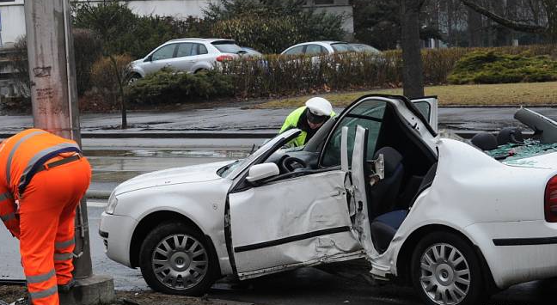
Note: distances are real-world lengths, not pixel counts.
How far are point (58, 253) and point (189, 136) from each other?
48.6 ft

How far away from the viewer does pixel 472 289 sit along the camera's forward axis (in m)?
6.56

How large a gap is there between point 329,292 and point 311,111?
1.87 metres

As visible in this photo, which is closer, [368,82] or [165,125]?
[165,125]

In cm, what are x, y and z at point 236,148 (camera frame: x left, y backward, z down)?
(81, -1881, -8)

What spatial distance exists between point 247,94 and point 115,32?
950cm

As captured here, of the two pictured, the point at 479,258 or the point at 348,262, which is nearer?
the point at 479,258

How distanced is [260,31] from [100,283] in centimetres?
3012

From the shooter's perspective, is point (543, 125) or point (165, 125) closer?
point (543, 125)

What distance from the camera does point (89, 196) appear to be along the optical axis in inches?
516

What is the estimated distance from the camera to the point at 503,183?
6410 millimetres

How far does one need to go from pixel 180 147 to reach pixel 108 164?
117 inches

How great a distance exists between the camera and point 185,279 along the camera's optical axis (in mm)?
7686

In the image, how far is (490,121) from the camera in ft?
65.9

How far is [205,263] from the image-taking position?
25.0 ft

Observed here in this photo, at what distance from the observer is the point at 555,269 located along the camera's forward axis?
6332mm

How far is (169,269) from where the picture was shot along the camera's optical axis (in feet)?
25.4

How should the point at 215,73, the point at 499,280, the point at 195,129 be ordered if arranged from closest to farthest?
the point at 499,280
the point at 195,129
the point at 215,73

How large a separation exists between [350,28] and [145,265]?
41.0m

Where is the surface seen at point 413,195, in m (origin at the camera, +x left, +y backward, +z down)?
(-1.07, -7.74, 0.34)

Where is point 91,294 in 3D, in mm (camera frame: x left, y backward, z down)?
(1307, -6715, 992)

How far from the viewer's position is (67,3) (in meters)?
6.66

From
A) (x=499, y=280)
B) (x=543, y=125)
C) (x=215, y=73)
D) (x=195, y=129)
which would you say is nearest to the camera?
(x=499, y=280)
